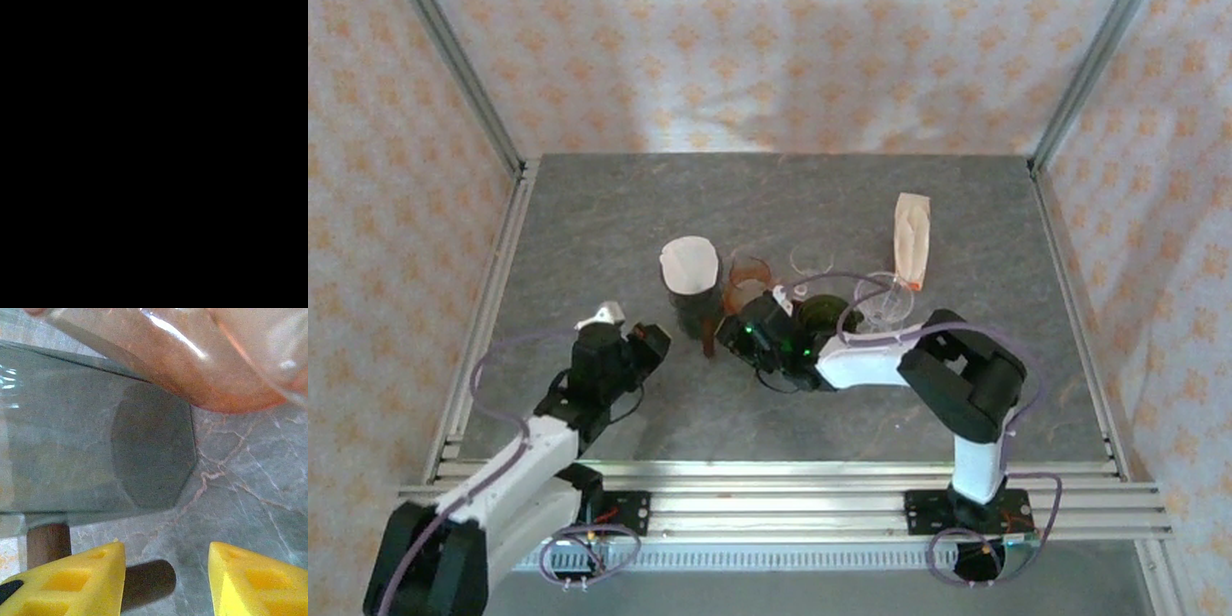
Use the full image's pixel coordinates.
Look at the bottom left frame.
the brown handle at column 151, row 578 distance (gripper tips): 1.5 in
